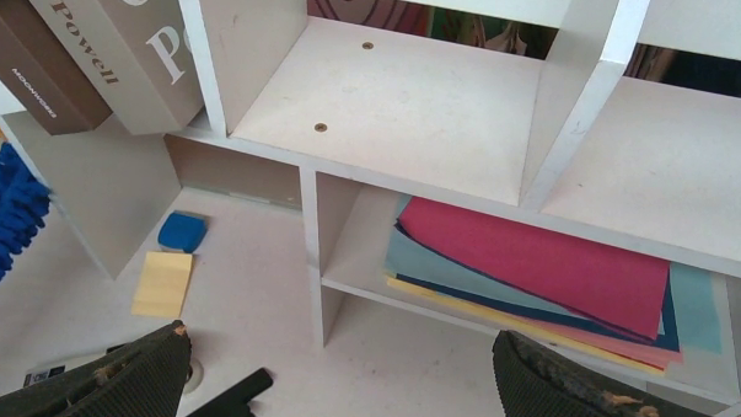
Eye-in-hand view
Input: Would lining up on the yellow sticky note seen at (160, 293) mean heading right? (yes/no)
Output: no
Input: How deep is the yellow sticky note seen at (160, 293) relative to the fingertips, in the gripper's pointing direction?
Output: 9.3 in
